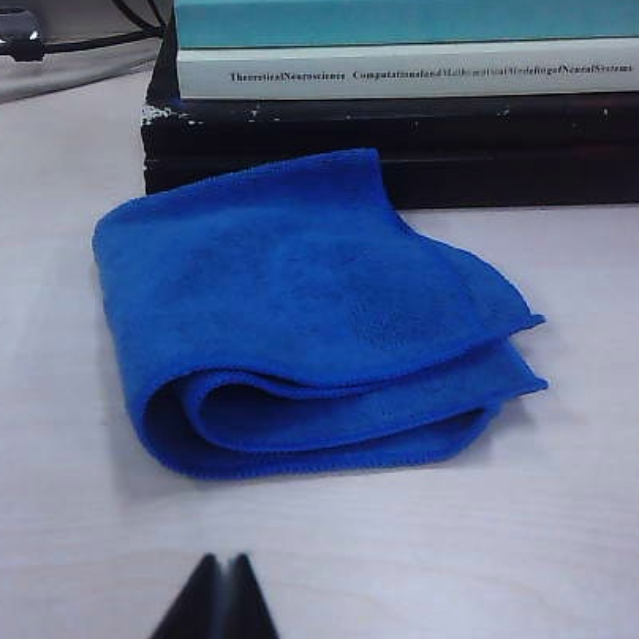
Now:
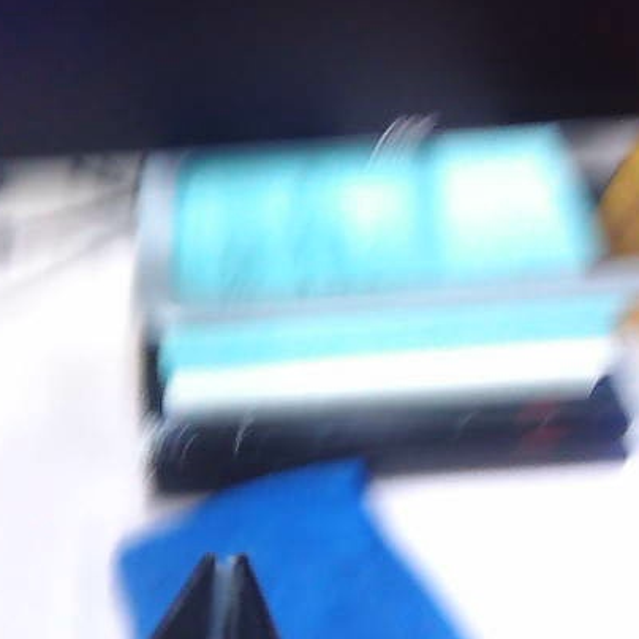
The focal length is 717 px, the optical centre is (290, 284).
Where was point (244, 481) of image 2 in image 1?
[254, 169]
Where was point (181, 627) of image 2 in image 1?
on the gripper
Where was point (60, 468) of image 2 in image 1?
[55, 188]
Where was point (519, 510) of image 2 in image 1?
[580, 223]
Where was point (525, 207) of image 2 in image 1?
out of view
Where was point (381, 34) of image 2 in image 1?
out of view
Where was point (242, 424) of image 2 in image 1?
[255, 105]
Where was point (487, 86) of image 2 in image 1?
out of view
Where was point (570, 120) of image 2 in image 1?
out of view
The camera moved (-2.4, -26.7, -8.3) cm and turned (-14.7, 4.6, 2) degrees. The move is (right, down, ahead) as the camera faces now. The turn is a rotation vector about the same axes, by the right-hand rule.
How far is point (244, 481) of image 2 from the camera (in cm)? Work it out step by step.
Same point in image 1: (254, 169)
Lens distortion: small
With the camera's turn undone = (254, 169) rotated by (14.7, -4.6, -2) degrees = (183, -32)
Shift in y = -32 − 481 = -513 px
Pixels from centre = -32 − 284 = -316 px
Depth = (focal length × move down − pixels from centre × move ahead) ÷ shift = (717 × (-26.7) − (-316) × (-8.3)) ÷ (-513) = (-19143.9 − 2622.8) ÷ (-513) = -21766.7 ÷ (-513) = 42.4 cm
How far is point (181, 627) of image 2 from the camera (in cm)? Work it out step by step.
Same point in image 1: it moves with the camera, so can't triangulate
Depth ≈ 7.9 cm
